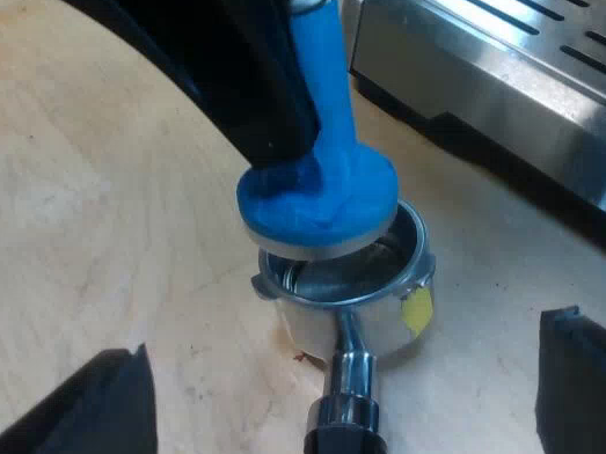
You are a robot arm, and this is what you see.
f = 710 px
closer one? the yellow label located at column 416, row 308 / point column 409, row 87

the yellow label located at column 416, row 308

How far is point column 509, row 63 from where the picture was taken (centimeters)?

about 28.1 cm

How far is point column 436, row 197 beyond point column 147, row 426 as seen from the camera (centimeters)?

about 20.4 cm

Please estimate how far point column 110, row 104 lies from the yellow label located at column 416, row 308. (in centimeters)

about 22.2 cm

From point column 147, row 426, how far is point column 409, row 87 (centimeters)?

about 24.6 cm

